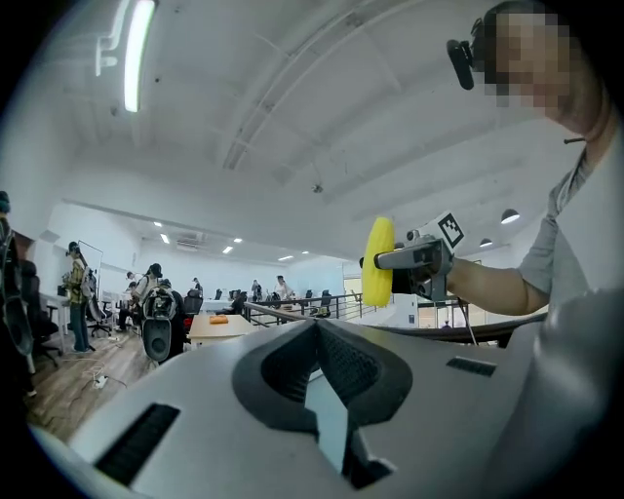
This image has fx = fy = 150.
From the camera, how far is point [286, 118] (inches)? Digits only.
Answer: 70.7
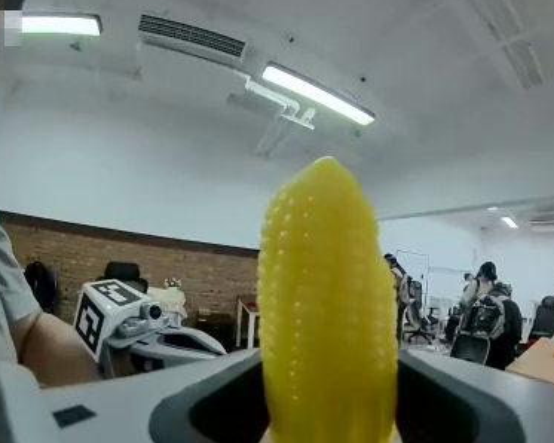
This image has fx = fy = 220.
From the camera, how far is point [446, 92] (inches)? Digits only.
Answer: 74.9
